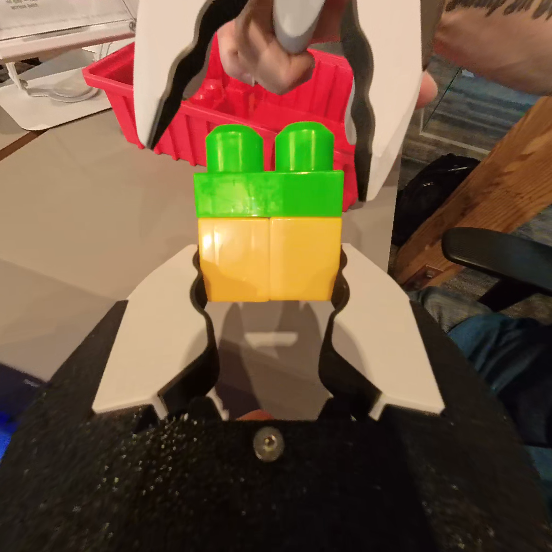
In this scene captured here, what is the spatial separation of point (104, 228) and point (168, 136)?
0.164 m

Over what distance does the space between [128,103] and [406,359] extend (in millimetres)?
460

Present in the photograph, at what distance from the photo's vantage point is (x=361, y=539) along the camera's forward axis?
0.040 m

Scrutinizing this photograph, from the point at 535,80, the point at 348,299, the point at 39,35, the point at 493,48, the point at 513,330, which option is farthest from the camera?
the point at 513,330

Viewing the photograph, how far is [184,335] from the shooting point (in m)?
0.076

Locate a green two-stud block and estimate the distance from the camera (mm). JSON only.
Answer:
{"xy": [268, 192], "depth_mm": 107}

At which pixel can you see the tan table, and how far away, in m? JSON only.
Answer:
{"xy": [66, 207], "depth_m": 0.340}

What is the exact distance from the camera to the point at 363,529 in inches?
1.63

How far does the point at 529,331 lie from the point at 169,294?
0.525 metres

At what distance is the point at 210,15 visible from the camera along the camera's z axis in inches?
3.86

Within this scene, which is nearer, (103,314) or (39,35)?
(103,314)

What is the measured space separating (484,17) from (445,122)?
102.38 inches

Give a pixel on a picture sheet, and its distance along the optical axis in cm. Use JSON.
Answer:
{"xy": [33, 8], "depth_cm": 31.0}

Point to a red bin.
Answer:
(116, 74)

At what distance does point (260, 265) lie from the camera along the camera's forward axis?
11.5 cm

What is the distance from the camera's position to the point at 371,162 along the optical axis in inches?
4.33

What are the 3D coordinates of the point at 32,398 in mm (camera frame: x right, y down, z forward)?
(-221, 110, 235)

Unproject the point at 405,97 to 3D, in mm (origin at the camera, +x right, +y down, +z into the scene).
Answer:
(54, -76, 105)

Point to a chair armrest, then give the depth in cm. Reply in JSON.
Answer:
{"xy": [513, 256], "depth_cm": 41.3}

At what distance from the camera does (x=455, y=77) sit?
2.489m

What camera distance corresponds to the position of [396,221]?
1.291 m

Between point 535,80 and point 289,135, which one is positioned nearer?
point 289,135
